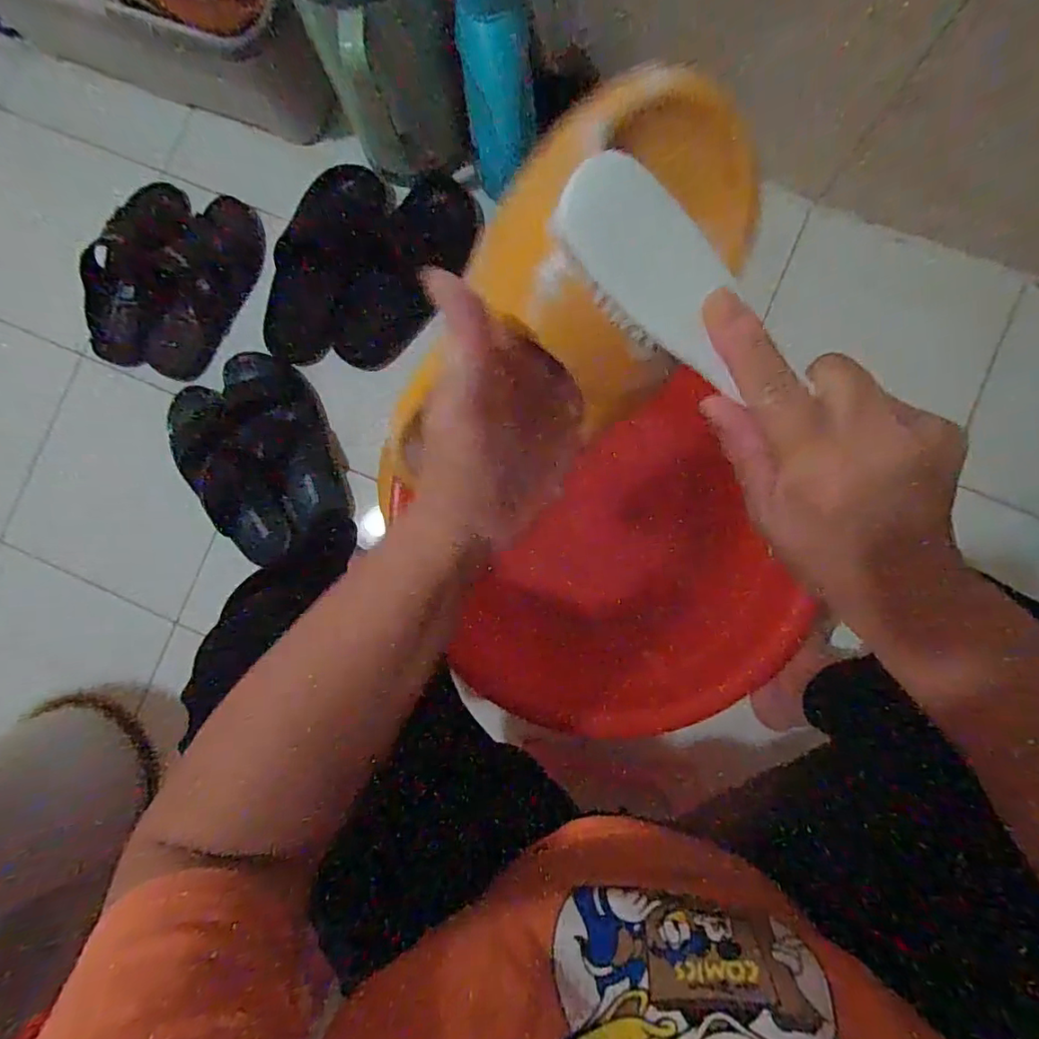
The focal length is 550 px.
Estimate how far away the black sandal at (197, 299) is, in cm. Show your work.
Edge pixels: (245, 203), (168, 379)
True size ~ 28.5 cm
Size in pixels = sqrt((245 - 168)**2 + (379 - 203)**2) = 192 px
Distance = focal length * true size / size in pixels = 550 * 28.5 / 192 = 81.6 cm
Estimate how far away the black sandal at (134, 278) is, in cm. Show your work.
Edge pixels: (156, 182), (99, 358)
True size ~ 26.9 cm
Size in pixels = sqrt((156 - 99)**2 + (358 - 182)**2) = 185 px
Distance = focal length * true size / size in pixels = 550 * 26.9 / 185 = 80.0 cm
